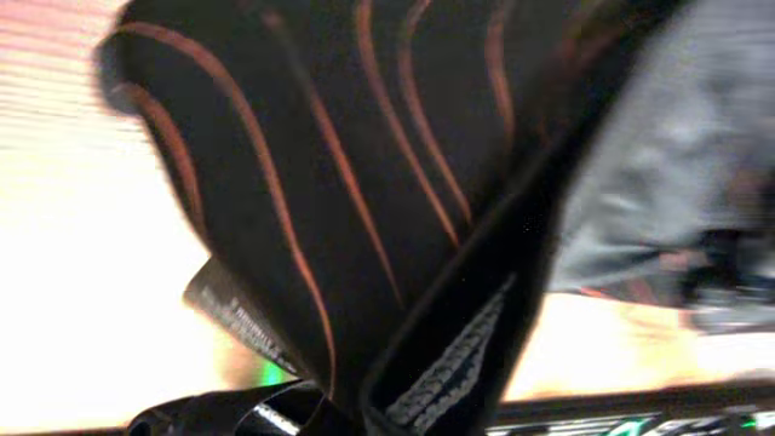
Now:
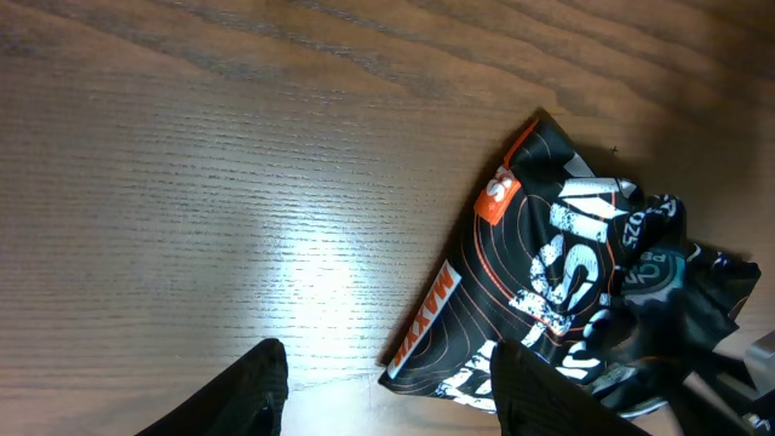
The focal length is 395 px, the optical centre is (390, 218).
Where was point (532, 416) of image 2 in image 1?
on the gripper
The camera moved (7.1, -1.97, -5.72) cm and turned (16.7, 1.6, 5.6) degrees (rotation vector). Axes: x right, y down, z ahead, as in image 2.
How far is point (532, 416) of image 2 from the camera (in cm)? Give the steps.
Same point in image 1: it moves with the camera, so can't triangulate
Depth by eye ≈ 7.2 cm
